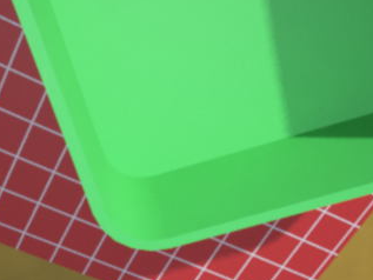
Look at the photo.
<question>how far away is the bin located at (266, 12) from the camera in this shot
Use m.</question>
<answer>It's about 0.230 m away.</answer>
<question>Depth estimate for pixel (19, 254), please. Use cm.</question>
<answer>It's 26.1 cm away.</answer>
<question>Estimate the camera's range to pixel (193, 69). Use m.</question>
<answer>About 0.234 m from the camera.</answer>
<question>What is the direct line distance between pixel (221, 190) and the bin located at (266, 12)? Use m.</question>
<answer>It comes to 0.084 m.</answer>
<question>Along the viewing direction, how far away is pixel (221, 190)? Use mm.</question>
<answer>Looks like 225 mm.</answer>
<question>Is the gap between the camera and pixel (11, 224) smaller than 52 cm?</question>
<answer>yes</answer>
